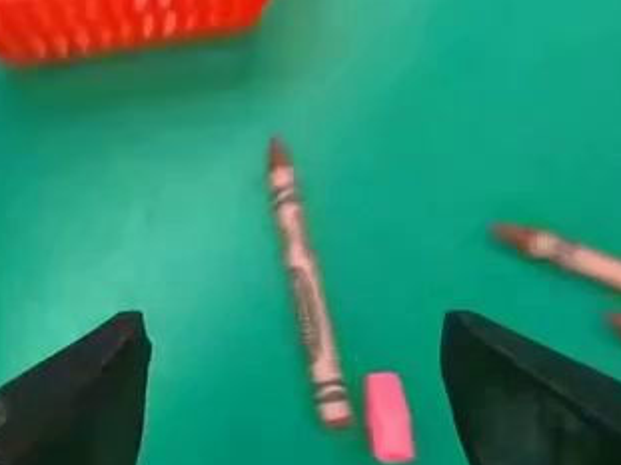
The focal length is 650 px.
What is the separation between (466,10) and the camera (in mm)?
240

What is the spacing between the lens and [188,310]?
197 mm

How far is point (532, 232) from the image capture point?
216 millimetres

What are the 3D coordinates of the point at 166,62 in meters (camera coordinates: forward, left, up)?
(0.218, 0.050, 0.058)

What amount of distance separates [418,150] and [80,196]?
11.3 cm

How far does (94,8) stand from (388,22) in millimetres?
108

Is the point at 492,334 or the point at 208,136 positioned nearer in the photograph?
the point at 492,334

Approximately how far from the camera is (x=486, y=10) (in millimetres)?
241

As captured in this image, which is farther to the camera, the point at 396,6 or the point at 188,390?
the point at 396,6

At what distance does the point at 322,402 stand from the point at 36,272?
0.316 ft

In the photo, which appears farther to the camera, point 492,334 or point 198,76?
point 198,76

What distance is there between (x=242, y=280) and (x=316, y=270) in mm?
23

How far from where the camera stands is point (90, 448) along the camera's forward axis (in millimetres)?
74

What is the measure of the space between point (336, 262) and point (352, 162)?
0.04m

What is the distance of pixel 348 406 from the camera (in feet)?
0.64

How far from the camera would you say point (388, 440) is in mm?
192

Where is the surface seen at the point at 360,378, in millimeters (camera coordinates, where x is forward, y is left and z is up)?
(200, -14, -44)

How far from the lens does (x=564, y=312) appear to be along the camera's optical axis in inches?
8.46

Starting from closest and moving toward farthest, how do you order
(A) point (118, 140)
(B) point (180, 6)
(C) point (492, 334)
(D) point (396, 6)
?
1. (C) point (492, 334)
2. (B) point (180, 6)
3. (A) point (118, 140)
4. (D) point (396, 6)

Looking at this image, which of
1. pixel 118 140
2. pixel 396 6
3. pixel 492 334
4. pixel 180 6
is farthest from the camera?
pixel 396 6

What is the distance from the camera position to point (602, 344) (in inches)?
8.42

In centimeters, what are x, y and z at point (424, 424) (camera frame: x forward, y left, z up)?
(19.9, -3.3, -5.8)
